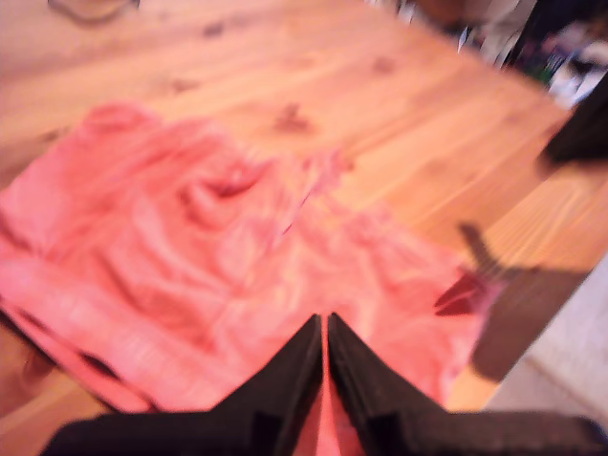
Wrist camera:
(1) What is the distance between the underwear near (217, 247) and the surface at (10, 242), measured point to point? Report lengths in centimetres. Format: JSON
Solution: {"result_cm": 14.3}
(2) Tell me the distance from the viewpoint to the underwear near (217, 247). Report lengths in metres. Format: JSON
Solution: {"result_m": 0.334}
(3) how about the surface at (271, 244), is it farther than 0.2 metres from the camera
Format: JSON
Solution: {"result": true}
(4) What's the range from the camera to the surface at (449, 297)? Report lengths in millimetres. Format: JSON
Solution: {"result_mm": 330}
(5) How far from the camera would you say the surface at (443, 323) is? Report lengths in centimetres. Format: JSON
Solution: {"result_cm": 31.3}
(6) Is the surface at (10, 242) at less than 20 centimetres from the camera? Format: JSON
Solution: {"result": false}
